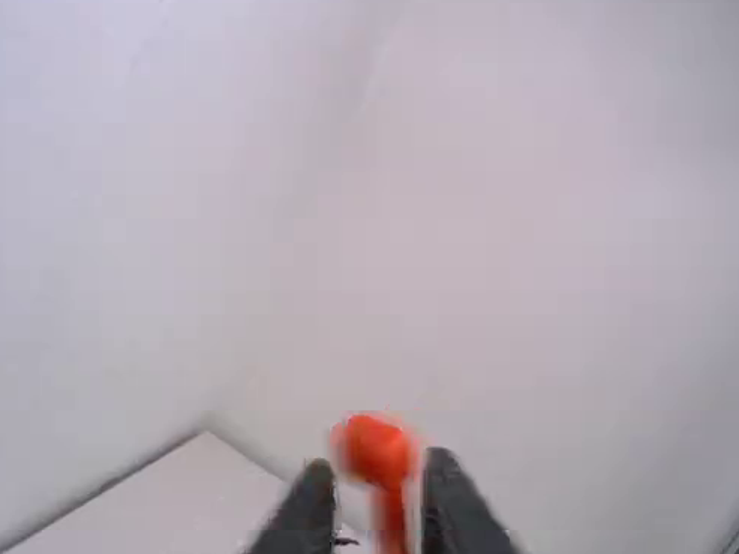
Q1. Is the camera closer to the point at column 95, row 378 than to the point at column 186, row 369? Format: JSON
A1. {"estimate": true}

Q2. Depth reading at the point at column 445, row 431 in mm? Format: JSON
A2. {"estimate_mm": 916}

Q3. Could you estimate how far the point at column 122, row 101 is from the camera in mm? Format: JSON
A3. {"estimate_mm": 497}

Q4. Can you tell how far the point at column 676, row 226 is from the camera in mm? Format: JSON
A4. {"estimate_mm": 797}

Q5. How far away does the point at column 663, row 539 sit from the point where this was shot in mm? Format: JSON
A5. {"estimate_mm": 832}

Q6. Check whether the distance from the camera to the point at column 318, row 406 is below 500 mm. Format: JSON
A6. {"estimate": false}

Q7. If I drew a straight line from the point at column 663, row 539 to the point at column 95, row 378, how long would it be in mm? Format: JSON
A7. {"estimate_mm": 797}

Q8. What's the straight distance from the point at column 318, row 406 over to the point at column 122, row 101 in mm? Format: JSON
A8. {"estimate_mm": 616}

